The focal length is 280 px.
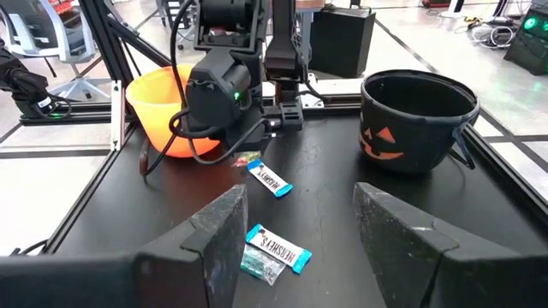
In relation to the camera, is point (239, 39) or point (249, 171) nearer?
point (239, 39)

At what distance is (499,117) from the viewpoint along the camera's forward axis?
206.7cm

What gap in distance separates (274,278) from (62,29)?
232.8 centimetres

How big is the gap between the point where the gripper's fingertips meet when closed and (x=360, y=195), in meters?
0.024

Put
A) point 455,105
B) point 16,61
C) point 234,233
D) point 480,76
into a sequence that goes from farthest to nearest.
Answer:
point 480,76
point 16,61
point 455,105
point 234,233

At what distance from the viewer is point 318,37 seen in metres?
2.520

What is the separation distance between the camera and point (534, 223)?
41.1cm

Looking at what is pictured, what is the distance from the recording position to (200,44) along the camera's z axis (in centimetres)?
32.8

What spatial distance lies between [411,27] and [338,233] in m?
4.276

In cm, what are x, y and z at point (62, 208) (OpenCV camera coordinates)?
(-35.0, 9.3, 46.0)

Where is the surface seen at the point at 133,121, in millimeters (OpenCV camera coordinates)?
(-321, -71, 641)

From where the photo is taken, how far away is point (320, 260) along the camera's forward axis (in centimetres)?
37.5

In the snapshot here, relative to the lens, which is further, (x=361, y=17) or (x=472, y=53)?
(x=472, y=53)

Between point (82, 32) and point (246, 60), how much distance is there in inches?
94.54

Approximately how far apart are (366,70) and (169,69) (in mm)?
2565

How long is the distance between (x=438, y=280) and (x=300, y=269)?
0.328m

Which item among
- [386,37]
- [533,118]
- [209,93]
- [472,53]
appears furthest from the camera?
[386,37]

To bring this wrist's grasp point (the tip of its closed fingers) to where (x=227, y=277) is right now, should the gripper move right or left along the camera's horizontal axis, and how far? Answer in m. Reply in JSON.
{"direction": "left", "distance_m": 0.023}

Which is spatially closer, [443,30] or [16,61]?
[16,61]

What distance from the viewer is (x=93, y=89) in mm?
2342

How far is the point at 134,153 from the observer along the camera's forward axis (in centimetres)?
56.3

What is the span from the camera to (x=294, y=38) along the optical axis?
559 mm

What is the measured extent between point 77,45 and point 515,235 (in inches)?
102.17

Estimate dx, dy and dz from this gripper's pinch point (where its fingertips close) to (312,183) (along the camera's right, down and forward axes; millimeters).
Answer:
(58, 35, 376)

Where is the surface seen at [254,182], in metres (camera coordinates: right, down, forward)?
(-0.031, 0.053, 0.491)

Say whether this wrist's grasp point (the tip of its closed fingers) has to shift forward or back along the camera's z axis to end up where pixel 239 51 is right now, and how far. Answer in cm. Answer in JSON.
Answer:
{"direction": "forward", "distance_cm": 20.2}

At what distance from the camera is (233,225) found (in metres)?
0.082
